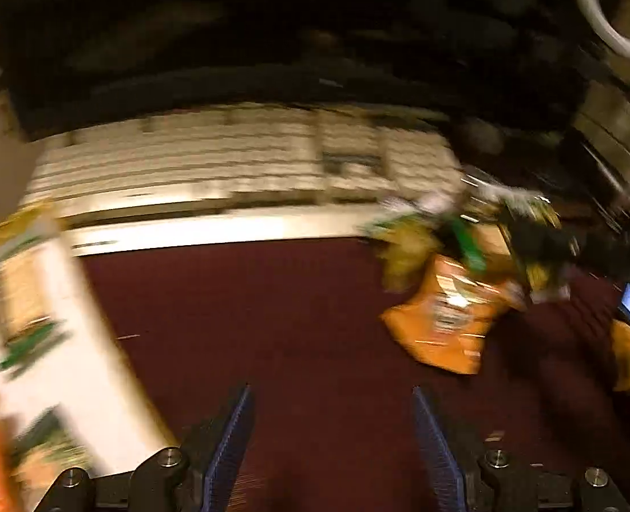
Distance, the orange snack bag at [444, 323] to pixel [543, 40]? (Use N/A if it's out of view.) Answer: Approx. 36.7 cm
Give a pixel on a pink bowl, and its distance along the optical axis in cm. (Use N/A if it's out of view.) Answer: N/A
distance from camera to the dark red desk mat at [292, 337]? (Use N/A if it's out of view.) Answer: Approx. 21.2 cm
